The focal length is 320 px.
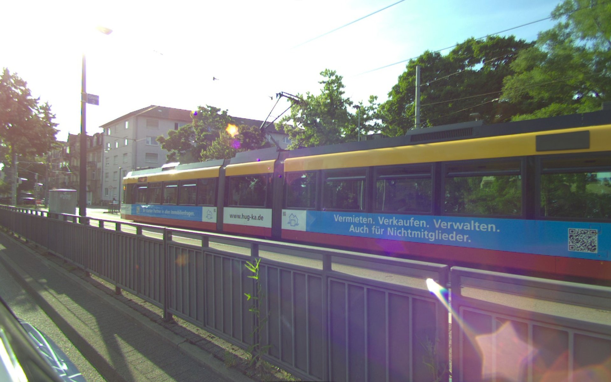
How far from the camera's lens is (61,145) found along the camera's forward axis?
44.2 ft

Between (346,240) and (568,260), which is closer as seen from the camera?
(568,260)

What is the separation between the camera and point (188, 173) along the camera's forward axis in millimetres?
15224

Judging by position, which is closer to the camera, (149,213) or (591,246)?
(591,246)

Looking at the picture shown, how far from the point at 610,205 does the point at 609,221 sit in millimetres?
272

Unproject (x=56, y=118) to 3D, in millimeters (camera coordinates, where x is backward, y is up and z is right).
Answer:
(-14033, 3054, -10786)

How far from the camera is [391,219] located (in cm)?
821

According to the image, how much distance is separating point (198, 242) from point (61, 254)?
18.4ft

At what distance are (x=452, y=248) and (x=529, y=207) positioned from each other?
5.55ft

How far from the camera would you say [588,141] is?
5.81 metres

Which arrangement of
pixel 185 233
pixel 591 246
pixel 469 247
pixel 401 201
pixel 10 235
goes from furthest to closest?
pixel 185 233 > pixel 10 235 > pixel 401 201 > pixel 469 247 > pixel 591 246

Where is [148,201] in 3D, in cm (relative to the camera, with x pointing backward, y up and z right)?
(-1791, -65, -861)

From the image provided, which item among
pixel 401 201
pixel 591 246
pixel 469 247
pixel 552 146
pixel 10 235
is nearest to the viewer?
pixel 591 246

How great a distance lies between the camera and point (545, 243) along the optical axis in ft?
20.0

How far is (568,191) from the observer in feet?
20.2

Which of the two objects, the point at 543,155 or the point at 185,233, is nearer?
the point at 543,155

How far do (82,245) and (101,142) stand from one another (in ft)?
236

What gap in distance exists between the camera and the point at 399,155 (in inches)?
323

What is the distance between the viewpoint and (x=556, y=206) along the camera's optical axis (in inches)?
240

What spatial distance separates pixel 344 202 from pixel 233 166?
4.75 metres

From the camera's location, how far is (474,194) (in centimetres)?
908

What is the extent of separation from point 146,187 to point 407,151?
65.5ft

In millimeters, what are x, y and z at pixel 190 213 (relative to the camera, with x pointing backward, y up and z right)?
(-14841, -1080, -5169)
